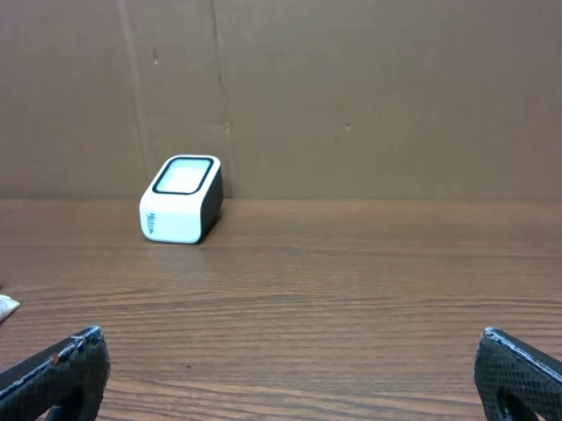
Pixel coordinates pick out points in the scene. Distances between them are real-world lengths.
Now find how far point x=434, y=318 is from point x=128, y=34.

approximately 57.2cm

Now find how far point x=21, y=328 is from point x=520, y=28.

approximately 70.3cm

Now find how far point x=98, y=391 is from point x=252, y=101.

approximately 54.5cm

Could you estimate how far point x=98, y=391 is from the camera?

approximately 9.3cm

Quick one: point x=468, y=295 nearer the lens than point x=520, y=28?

yep

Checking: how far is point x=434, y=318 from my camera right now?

approximately 36.3cm

